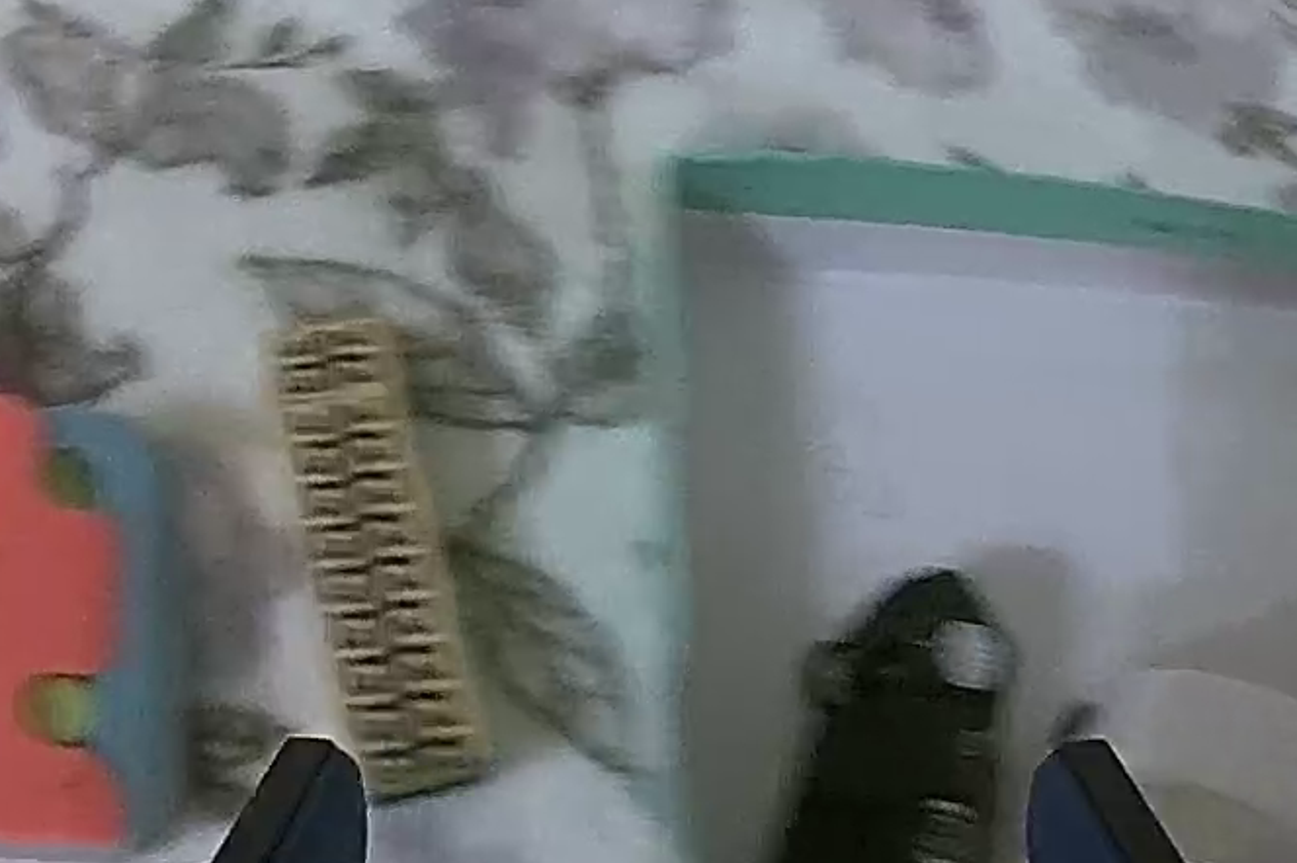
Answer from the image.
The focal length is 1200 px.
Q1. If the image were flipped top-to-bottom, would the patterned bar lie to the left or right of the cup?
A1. left

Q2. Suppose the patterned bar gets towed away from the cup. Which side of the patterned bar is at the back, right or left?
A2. right

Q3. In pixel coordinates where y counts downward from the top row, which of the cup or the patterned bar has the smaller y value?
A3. the patterned bar

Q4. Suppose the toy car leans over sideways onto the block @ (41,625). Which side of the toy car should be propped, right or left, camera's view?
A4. left

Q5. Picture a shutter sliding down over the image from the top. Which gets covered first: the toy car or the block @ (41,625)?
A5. the block

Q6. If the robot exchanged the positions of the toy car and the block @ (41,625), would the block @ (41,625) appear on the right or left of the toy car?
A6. right

